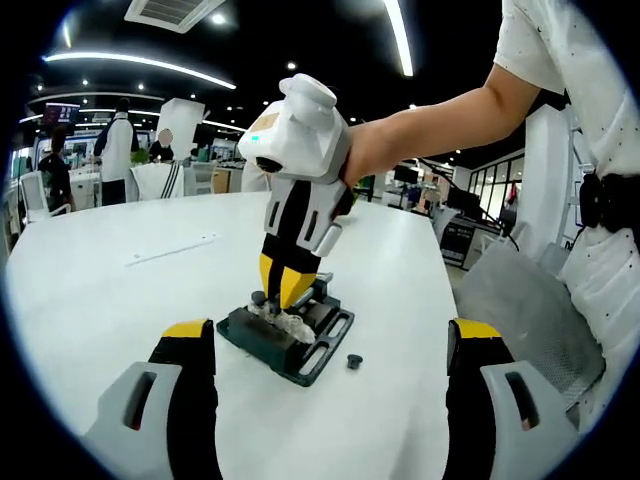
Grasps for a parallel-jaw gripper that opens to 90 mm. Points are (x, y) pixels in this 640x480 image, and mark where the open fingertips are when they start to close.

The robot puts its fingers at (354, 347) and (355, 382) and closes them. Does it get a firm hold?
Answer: Yes

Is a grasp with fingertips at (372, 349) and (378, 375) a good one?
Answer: No

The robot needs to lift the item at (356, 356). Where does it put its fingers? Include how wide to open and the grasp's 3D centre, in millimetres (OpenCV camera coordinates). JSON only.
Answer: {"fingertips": [[352, 353], [355, 374]], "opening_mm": 35, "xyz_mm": [31, 154, 212]}

